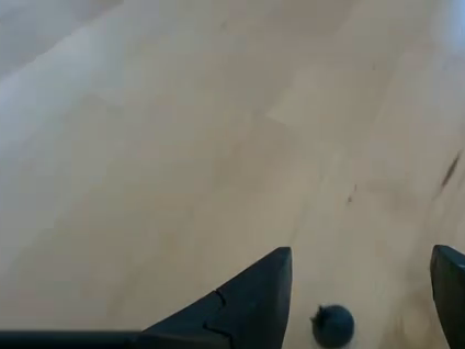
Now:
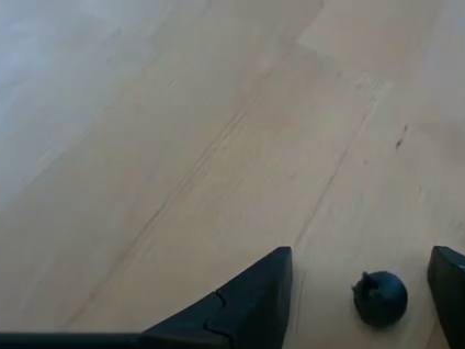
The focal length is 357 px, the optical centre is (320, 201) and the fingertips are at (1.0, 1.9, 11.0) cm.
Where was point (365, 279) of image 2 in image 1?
[321, 311]
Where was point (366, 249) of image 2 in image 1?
[323, 288]
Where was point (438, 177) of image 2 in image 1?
[380, 228]
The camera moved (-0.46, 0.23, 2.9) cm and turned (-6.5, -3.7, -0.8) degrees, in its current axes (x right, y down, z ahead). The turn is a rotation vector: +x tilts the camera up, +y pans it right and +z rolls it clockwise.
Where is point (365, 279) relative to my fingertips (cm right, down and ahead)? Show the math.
Same point in image 1: (321, 311)
Lens distortion: small
Without the rotation = (321, 311) rotated by (6.5, 3.7, 0.8) degrees = (343, 268)
Parallax in x = 343 − 365 = -22 px
Pixels from centre = 343 − 320 = 23 px
Depth = (focal length × move right − pixels from centre × move ahead) ÷ parallax = (357 × (-0.46) − 23 × 2.9) ÷ (-22) = (-164.22 − 66.7) ÷ (-22) = -230.92 ÷ (-22) = 10.5 cm
Right of the camera = (x − centre x) × depth ÷ focal length = (365 − 320) × 10.5 ÷ 357 = 1.3 cm
Down from the camera = (y − centre y) × depth ÷ focal length = (279 − 201) × 10.5 ÷ 357 = 2.3 cm
From the fingertips = (right, down, depth) − fingertips = (1.3, 2.3, 10.5) − (1.0, 1.9, 11.0) = (0.3, 0.4, -0.5) cm
If I closed now, would that point be between the fingertips? yes
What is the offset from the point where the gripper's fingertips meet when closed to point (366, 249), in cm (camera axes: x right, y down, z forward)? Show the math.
Same point in image 1: (323, 288)
Lens distortion: small
Without the rotation = (323, 288) rotated by (6.5, 3.7, 0.8) degrees = (345, 246)
Parallax in x = 345 − 366 = -21 px
Pixels from centre = 345 − 320 = 25 px
Depth = (focal length × move right − pixels from centre × move ahead) ÷ parallax = (357 × (-0.46) − 25 × 2.9) ÷ (-21) = (-164.22 − 72.5) ÷ (-21) = -236.72 ÷ (-21) = 11.3 cm
Right of the camera = (x − centre x) × depth ÷ focal length = (366 − 320) × 11.3 ÷ 357 = 1.5 cm
Down from the camera = (y − centre y) × depth ÷ focal length = (249 − 201) × 11.3 ÷ 357 = 1.5 cm
From the fingertips = (right, down, depth) − fingertips = (1.5, 1.5, 11.3) − (1.0, 1.9, 11.0) = (0.5, -0.4, 0.3) cm
If I closed now, would that point be between the fingertips? yes
